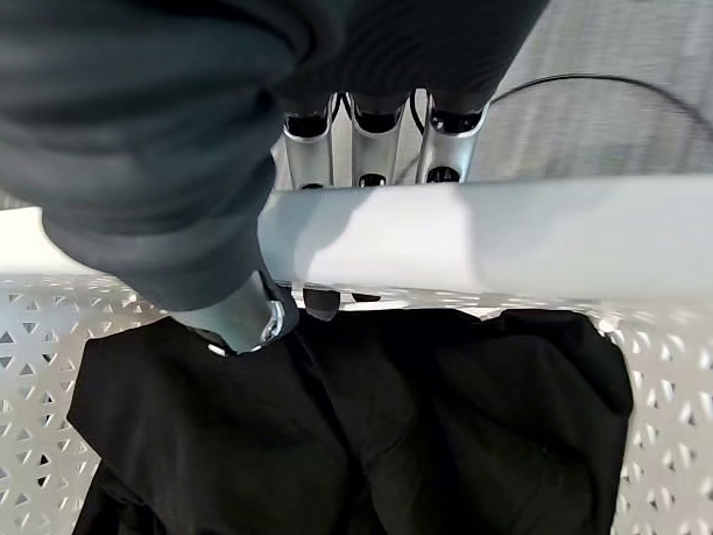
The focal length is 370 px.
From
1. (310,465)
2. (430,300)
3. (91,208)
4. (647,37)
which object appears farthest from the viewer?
(647,37)

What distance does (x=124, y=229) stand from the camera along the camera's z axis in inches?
2.01

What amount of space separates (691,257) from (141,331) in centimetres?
21.3

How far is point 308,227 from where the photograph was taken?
81mm

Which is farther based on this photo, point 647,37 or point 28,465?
point 647,37

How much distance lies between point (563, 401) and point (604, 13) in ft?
1.896

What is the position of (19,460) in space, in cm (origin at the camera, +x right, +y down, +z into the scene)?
(-18.1, 10.4, 18.3)

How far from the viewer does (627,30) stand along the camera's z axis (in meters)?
0.509

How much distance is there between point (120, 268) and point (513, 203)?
0.224 feet

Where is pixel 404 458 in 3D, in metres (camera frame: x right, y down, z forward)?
(0.020, 0.079, 0.149)

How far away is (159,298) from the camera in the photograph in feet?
0.215

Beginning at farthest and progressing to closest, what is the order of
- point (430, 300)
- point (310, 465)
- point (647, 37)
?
1. point (647, 37)
2. point (310, 465)
3. point (430, 300)

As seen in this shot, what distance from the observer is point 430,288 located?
0.265ft

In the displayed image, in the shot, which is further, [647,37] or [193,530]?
[647,37]

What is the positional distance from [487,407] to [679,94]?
56.9 cm

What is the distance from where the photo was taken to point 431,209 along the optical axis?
75 mm

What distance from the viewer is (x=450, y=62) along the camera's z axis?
5.9 centimetres

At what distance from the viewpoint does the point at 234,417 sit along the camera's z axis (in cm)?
16.9

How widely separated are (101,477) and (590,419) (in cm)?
24.2

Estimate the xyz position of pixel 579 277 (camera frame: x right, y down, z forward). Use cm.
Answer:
(4.1, 0.2, 7.1)

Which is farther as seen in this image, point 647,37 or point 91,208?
point 647,37

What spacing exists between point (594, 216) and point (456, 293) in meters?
0.029

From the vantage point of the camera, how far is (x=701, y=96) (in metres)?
0.494
